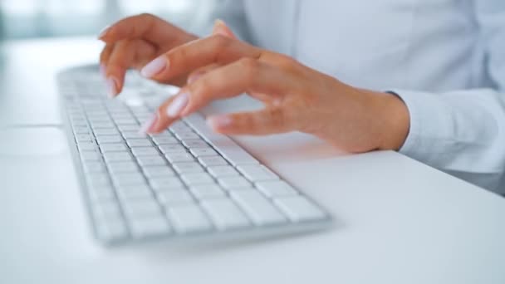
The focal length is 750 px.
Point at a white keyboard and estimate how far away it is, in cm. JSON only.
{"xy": [170, 171], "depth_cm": 38.8}
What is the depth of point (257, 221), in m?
0.34
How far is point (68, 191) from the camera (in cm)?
39.3
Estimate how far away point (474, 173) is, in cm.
50.1
